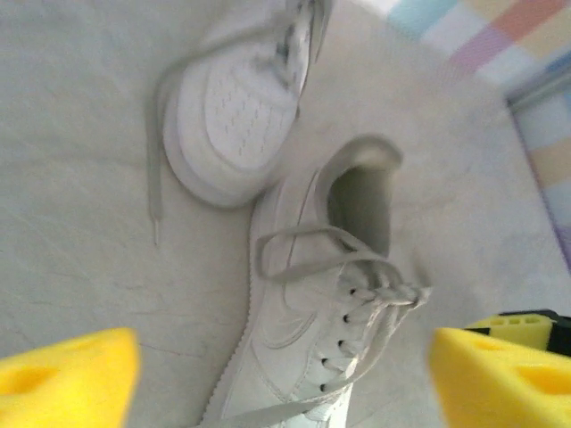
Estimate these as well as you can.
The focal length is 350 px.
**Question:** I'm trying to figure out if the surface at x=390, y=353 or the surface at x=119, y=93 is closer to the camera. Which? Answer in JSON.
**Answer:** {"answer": "surface at x=119, y=93"}

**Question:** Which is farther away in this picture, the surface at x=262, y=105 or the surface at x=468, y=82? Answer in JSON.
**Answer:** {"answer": "surface at x=468, y=82"}

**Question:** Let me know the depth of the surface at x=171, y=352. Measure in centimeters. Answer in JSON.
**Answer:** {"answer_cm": 22.2}

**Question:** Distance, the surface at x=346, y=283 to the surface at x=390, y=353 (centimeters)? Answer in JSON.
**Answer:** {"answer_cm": 17.0}

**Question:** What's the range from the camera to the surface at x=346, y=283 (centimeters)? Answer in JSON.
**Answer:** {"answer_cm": 19.3}

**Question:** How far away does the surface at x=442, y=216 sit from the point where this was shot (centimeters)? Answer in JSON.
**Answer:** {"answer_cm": 44.9}

